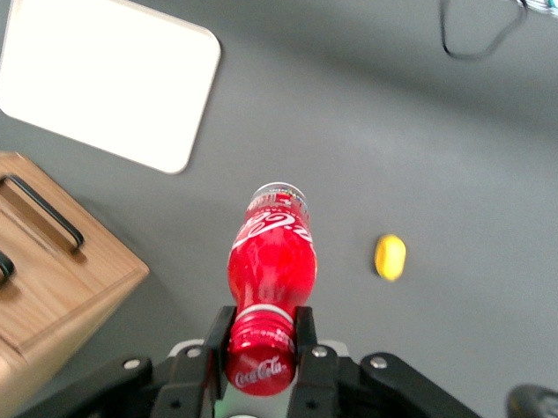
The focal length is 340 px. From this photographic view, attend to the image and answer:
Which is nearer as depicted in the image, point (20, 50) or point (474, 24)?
point (474, 24)

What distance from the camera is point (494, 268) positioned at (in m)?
0.662

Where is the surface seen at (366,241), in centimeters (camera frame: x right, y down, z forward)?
(17.1, 6.4, 66.4)

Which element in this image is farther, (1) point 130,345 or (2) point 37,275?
(1) point 130,345

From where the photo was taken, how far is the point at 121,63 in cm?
62.7

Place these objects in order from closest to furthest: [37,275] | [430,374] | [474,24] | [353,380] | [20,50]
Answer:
[353,380] → [37,275] → [474,24] → [20,50] → [430,374]

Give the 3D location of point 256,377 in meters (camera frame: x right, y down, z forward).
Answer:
(-0.008, 0.060, 0.120)

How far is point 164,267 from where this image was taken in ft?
2.271

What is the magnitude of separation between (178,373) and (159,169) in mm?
608

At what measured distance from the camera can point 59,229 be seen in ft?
1.837

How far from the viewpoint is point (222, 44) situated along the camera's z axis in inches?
24.20

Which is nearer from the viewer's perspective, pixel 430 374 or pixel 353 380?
pixel 353 380

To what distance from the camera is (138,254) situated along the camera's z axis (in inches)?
27.18

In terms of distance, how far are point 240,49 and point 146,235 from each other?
40.0 centimetres

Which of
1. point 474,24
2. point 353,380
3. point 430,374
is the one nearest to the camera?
point 353,380

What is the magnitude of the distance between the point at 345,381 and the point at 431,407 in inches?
0.86

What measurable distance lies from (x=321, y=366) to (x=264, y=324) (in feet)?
0.105

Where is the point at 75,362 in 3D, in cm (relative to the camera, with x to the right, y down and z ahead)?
(-44.5, 33.5, 73.9)

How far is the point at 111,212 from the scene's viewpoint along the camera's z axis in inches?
26.69

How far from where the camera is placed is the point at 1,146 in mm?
665

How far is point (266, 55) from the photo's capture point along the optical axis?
0.615 m

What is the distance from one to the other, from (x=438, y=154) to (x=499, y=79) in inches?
6.59

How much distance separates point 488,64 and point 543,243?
0.359 metres
